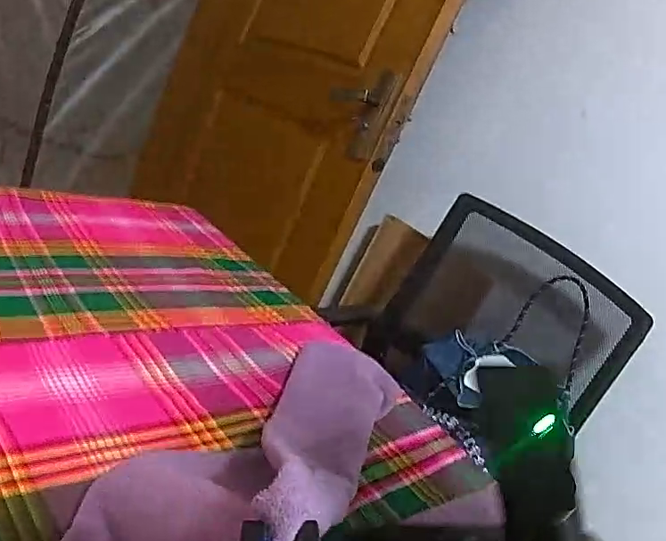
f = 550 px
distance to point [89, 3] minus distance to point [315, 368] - 95.4cm.
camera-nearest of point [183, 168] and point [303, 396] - Point [303, 396].
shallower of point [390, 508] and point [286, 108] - Point [390, 508].
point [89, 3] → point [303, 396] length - 152.8cm.
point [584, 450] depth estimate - 95.9cm.
